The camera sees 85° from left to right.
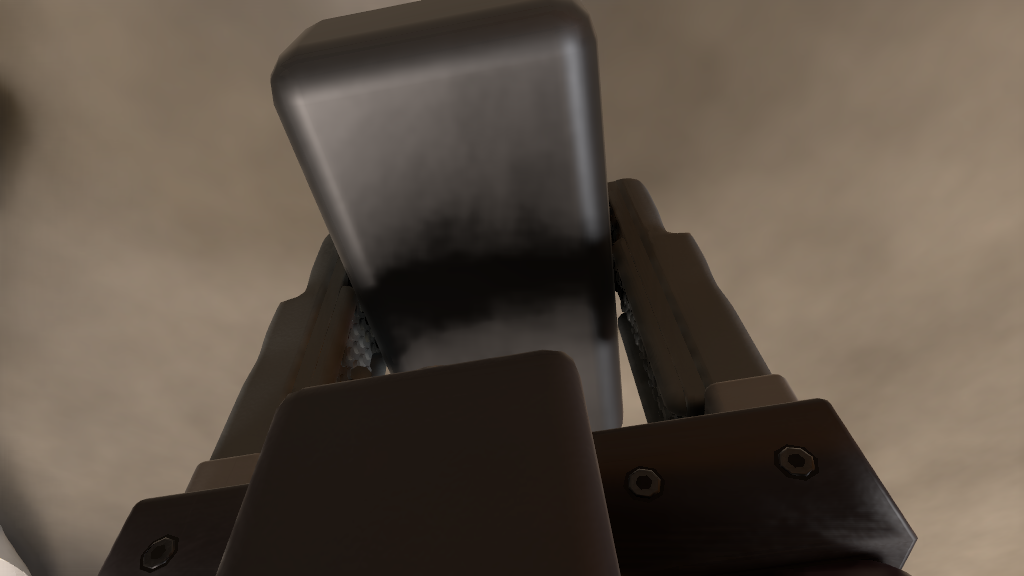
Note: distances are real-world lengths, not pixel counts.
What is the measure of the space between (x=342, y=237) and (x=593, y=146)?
0.175 ft

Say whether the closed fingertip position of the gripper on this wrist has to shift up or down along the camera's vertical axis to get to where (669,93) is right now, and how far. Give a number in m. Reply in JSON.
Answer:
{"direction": "up", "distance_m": 0.057}

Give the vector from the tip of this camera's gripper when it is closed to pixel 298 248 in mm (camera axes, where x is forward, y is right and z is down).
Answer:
(71, -81, -5)

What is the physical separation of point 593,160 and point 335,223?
5.2 centimetres

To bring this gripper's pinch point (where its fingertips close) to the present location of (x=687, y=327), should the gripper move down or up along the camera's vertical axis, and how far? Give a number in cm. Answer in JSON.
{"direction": "down", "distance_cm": 1.9}

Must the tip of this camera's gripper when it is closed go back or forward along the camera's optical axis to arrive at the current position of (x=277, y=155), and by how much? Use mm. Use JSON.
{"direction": "forward", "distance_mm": 46}

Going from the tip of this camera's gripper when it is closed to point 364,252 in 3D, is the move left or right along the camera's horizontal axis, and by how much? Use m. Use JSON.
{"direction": "left", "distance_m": 0.024}

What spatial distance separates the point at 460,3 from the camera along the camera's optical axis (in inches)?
4.06

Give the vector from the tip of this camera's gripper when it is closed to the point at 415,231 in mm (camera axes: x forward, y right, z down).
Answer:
(-44, -13, 0)

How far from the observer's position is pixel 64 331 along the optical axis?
0.816 ft

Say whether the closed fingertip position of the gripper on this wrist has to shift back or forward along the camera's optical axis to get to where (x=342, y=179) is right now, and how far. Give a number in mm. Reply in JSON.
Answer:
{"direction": "back", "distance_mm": 52}

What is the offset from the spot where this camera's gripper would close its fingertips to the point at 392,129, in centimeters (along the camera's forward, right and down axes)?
(-5.7, -1.5, -1.7)

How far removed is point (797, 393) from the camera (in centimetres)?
29.9

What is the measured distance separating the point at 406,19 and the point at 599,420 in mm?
108

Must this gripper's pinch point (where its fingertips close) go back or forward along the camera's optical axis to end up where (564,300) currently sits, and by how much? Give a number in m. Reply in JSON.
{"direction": "back", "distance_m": 0.031}

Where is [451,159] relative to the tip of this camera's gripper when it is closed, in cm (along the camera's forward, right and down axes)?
(-5.3, -0.5, -1.2)

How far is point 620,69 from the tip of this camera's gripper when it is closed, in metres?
0.08

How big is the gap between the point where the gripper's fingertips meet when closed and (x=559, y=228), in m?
0.05

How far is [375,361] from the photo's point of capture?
141 mm

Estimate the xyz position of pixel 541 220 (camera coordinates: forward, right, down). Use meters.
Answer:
(0.113, 0.006, -0.014)
